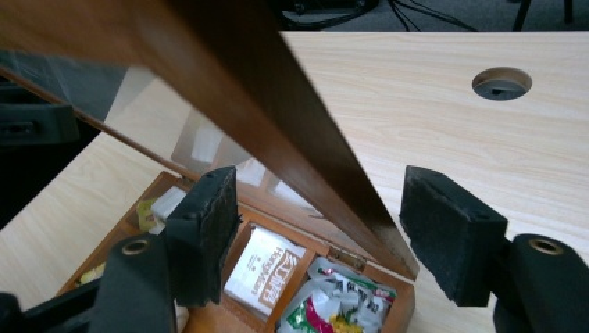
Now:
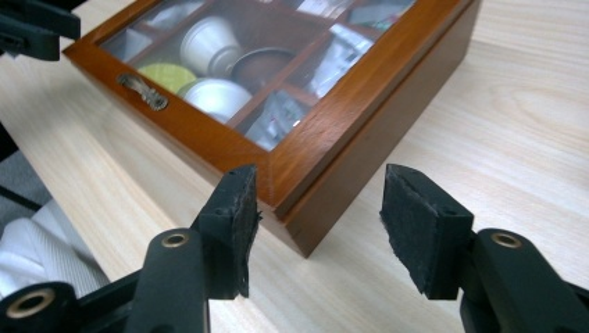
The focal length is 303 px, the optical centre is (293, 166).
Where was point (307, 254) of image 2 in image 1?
out of view
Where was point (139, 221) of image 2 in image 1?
out of view
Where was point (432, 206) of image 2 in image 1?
on the gripper
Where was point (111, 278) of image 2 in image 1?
out of view
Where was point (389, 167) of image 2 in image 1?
on the gripper
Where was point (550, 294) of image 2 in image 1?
on the gripper
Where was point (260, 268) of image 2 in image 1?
out of view
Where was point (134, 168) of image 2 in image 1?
out of view
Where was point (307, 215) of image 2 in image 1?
out of view
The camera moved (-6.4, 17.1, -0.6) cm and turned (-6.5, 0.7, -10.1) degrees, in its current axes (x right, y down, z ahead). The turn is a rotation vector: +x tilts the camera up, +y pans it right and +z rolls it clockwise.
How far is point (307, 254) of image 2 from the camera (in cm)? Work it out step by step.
In image 1: out of view, so can't triangulate
Estimated depth ≈ 17.0 cm
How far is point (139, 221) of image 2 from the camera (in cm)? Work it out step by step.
In image 1: out of view, so can't triangulate
Estimated depth ≈ 21.5 cm
